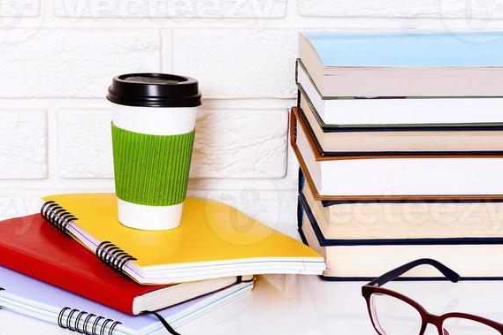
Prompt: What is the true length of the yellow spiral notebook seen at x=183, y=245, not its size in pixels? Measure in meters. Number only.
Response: 0.199

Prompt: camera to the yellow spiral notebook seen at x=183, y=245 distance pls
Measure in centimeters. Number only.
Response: 139.7

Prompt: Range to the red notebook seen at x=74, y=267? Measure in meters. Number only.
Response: 1.363

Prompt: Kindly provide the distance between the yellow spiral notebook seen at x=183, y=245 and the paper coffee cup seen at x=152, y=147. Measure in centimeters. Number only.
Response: 7.9

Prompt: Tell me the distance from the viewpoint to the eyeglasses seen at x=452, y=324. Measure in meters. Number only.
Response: 1.345

